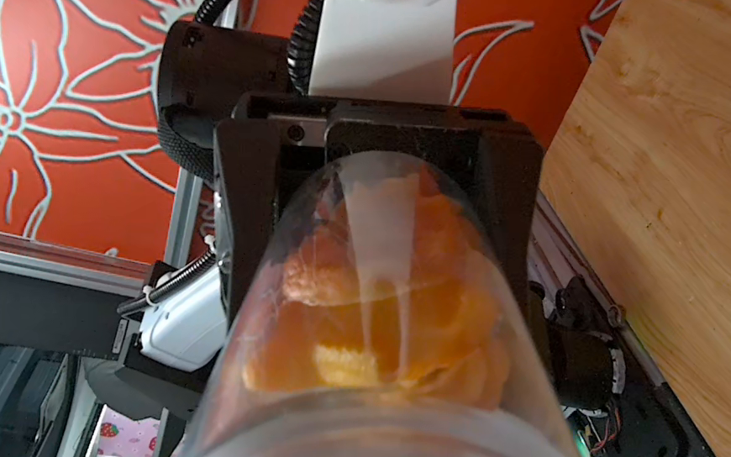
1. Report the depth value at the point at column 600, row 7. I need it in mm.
664 mm
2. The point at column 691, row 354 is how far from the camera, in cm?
43.5 cm
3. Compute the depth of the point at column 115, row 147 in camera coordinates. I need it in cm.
70.7 cm
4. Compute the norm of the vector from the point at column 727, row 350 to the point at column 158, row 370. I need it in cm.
44.2 cm
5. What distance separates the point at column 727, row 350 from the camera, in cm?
40.5 cm
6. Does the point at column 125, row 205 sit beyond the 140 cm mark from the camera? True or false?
false
